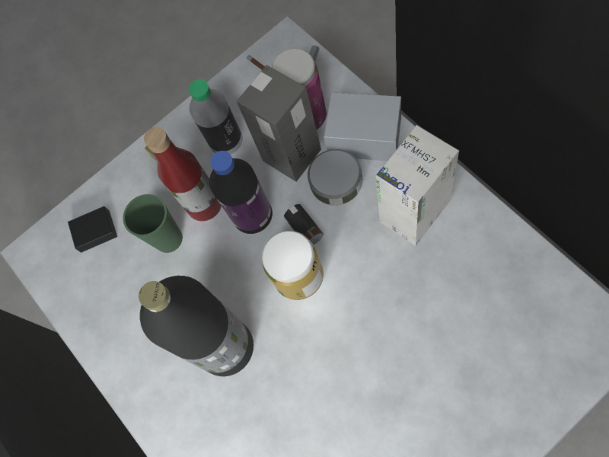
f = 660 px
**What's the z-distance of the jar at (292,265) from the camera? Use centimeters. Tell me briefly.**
Approximately 90.7 centimetres.

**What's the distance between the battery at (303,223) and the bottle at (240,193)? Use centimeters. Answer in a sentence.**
That's roughly 13.3 centimetres.

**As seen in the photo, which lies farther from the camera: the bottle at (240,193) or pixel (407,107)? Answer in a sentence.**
Pixel (407,107) lies farther out.

